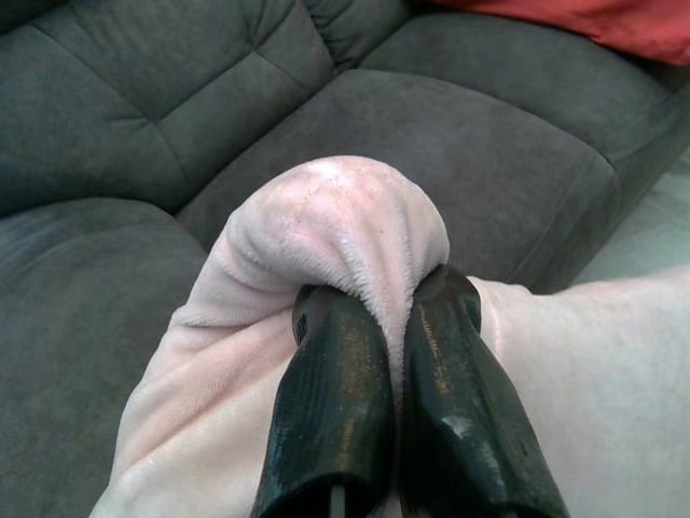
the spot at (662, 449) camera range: 15.0 cm
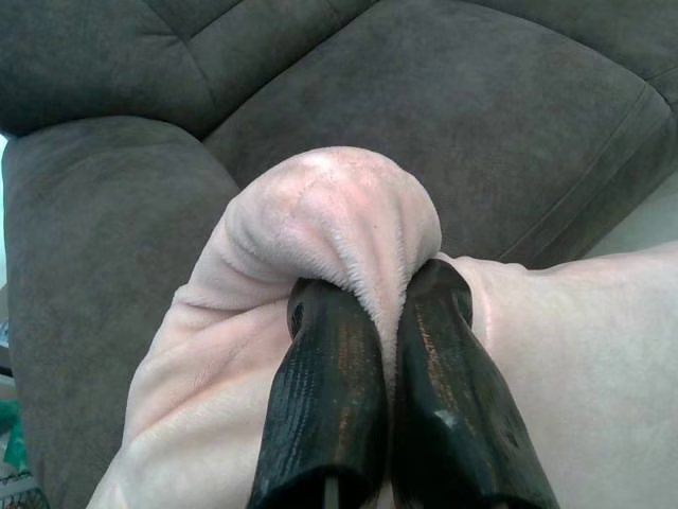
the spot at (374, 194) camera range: 8.2 cm
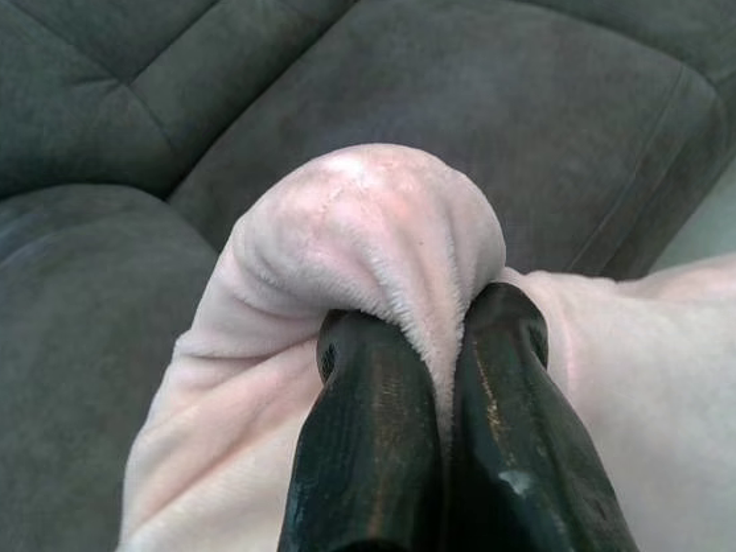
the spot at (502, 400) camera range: 6.0 cm
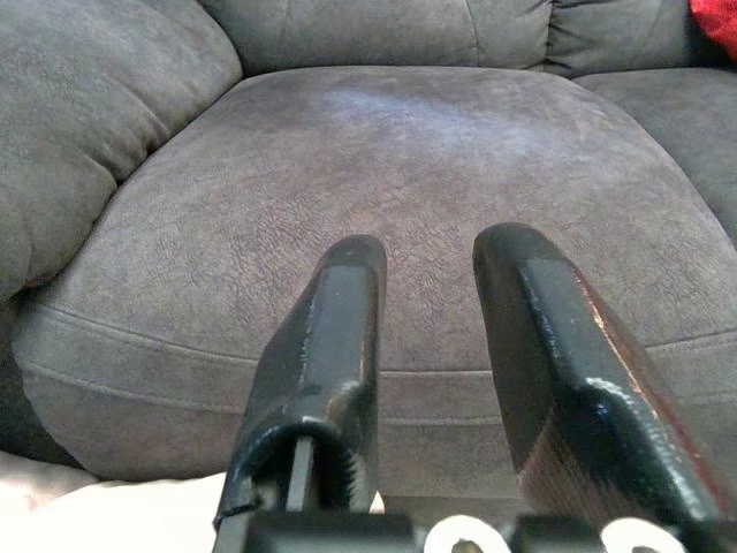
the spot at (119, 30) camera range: 44.2 cm
